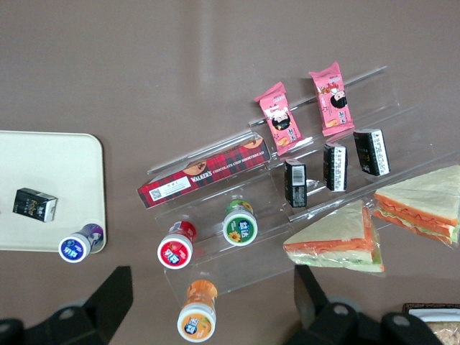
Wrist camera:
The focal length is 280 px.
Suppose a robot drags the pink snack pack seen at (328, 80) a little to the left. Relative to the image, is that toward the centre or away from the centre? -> toward the centre
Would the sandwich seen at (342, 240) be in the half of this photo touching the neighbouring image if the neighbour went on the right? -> yes
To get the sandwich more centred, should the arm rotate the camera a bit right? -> yes
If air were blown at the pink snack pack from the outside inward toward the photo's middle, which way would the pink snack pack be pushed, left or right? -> left
